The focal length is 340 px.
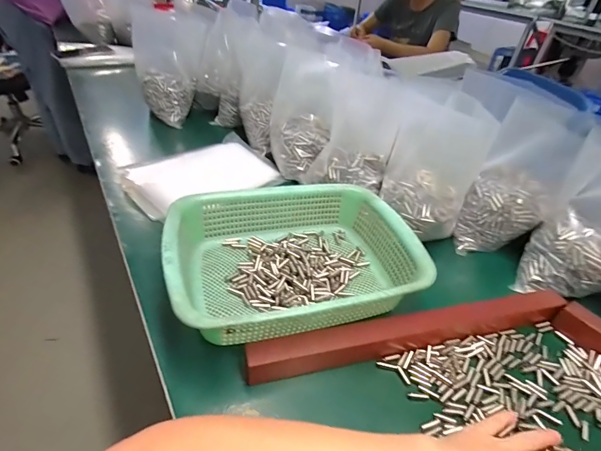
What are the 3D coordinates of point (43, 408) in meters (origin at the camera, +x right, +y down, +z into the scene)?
(-1.034, 0.736, 1.372)

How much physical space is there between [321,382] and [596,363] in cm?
32.1

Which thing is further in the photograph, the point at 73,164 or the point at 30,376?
the point at 73,164

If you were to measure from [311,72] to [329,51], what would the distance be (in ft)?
0.250

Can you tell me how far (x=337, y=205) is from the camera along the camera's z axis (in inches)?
20.79

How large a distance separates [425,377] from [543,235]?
28.1 centimetres

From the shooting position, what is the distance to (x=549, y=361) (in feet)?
1.295

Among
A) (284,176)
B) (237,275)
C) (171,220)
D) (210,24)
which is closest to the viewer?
(171,220)

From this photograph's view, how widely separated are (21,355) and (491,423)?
1.679 meters

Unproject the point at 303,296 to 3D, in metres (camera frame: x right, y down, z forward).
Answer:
(0.004, 0.088, 0.427)

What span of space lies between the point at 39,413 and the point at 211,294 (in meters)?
1.484

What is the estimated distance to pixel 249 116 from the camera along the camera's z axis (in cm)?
70.9

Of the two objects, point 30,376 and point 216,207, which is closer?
point 216,207

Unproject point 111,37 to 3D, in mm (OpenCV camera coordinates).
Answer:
(-654, -651, 1181)

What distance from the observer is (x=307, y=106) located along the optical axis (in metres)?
0.631

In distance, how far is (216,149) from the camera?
67.8 cm

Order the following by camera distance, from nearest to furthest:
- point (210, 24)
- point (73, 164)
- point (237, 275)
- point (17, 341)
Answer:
1. point (237, 275)
2. point (210, 24)
3. point (17, 341)
4. point (73, 164)

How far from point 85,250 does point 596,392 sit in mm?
1729

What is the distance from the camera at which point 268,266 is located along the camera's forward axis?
45.7cm

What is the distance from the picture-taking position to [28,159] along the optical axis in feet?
6.069

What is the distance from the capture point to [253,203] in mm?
487

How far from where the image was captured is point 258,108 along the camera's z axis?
70.4 cm

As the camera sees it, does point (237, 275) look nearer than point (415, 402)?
No
